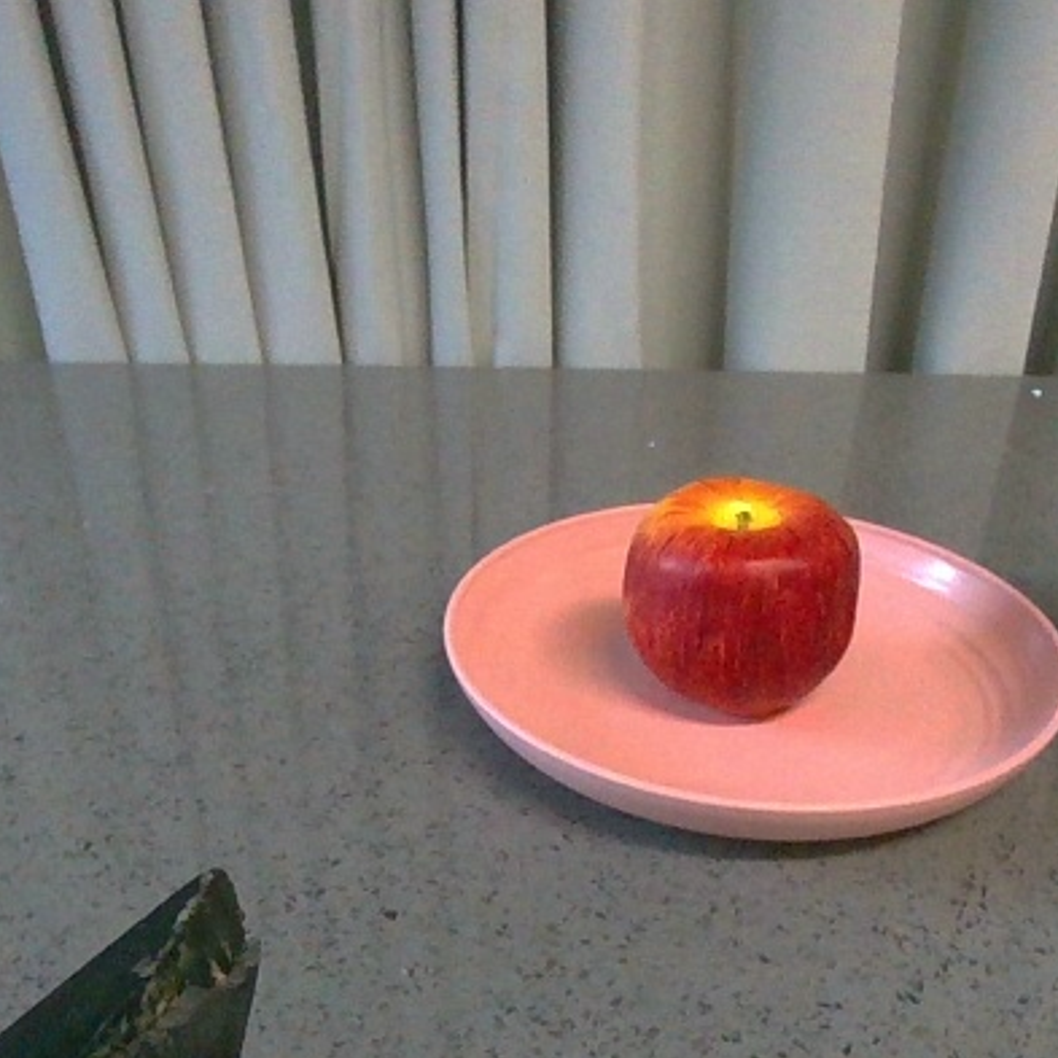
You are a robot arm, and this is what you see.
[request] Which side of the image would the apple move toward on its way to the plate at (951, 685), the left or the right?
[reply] Right.
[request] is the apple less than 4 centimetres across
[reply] No.
